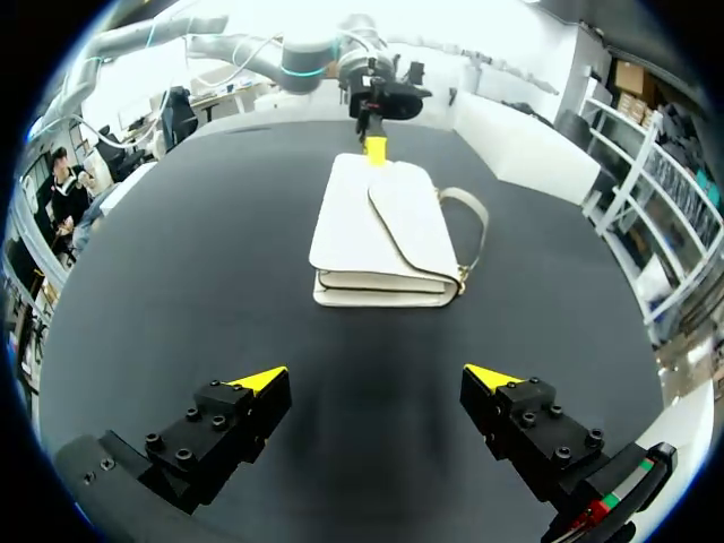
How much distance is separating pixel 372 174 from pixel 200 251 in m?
0.243

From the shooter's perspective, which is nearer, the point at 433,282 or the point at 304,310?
the point at 433,282

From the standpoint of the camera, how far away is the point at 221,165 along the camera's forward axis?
0.400 metres

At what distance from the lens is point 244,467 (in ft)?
0.420

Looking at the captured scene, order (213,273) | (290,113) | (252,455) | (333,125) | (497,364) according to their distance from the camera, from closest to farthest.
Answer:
(252,455)
(497,364)
(213,273)
(333,125)
(290,113)

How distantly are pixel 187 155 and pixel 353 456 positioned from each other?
0.783m

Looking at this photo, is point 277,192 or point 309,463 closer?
point 309,463

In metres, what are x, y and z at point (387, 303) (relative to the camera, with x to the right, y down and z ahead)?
(0.012, 0.020, 0.221)

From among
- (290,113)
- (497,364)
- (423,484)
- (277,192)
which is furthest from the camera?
(290,113)

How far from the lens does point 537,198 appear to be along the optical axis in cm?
43.1

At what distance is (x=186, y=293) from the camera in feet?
0.707

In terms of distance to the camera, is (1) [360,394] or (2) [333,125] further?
(2) [333,125]

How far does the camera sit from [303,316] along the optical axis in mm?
219

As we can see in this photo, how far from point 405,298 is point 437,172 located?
12.37 inches

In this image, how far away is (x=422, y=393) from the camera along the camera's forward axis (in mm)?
186

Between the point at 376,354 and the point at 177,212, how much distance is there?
1.329ft

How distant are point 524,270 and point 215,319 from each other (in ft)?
1.247

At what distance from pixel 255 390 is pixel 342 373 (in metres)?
0.116

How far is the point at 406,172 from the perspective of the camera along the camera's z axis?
11.13 inches

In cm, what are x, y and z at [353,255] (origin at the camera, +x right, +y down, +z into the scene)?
(-1.6, -2.1, 18.8)

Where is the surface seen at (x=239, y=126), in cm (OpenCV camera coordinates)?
(-45.4, -52.3, 58.8)

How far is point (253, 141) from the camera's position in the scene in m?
0.479

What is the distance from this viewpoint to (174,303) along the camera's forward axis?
206 mm
